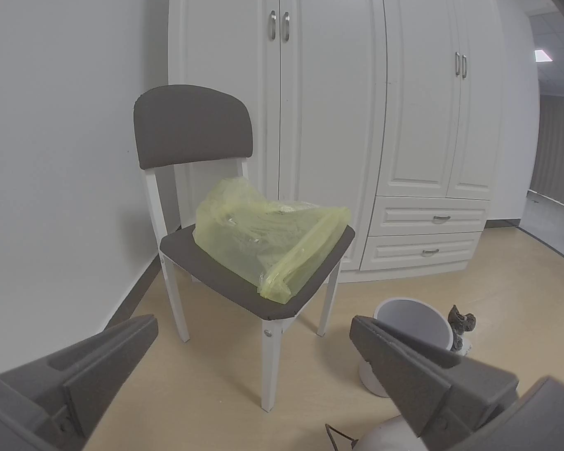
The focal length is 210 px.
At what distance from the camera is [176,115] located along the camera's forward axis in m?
0.43

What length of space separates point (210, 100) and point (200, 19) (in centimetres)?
36.4

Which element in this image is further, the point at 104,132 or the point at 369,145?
the point at 369,145

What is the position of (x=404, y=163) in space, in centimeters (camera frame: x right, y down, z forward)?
(50.5, -24.5, 79.9)

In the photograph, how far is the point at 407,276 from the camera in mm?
1065

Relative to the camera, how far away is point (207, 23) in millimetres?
516

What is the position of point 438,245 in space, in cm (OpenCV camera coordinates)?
(81.7, 10.8, 99.3)

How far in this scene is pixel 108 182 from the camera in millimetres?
596

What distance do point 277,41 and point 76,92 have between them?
2.179 feet

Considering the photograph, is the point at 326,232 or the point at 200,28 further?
the point at 200,28

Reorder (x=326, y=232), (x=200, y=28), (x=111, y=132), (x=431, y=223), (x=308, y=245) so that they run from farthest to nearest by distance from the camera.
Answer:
(x=431, y=223)
(x=111, y=132)
(x=200, y=28)
(x=326, y=232)
(x=308, y=245)

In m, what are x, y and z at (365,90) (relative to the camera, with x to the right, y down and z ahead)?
(0.312, -0.477, 0.670)

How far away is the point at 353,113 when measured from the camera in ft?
2.30

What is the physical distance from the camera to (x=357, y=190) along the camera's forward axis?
82.7 cm

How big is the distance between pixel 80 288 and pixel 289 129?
2.832 feet

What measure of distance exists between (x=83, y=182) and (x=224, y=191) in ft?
1.59

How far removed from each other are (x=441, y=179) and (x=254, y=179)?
2.729 feet

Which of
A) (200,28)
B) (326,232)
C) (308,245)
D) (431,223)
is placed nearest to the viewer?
(308,245)

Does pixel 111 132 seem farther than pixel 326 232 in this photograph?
Yes

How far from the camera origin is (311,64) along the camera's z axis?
0.62 m

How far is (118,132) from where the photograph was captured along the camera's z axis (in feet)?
2.04

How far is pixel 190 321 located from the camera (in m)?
0.74

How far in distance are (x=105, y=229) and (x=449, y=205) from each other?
1.47 metres
